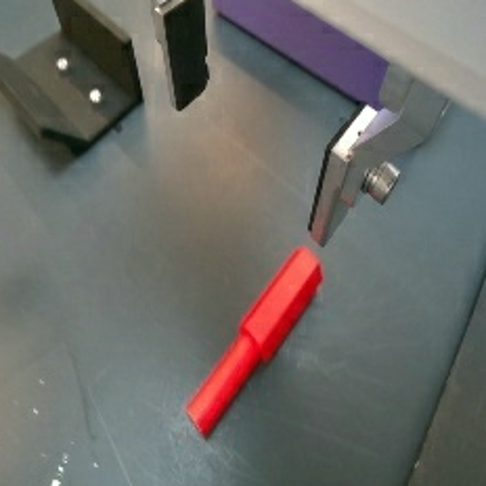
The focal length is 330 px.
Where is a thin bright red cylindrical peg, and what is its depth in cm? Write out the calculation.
Location: (275, 313)
Endpoints: (240, 331), (272, 353)
Size in pixels = sqrt((272 - 240)^2 + (353 - 331)^2) = 39 px
True size: about 2.1 cm
Distance = focal length * true size / size in pixels = 330 * 2.1 / 39 = 17.8 cm
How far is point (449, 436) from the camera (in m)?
0.165
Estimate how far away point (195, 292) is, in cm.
21.4
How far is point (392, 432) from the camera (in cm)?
17.9
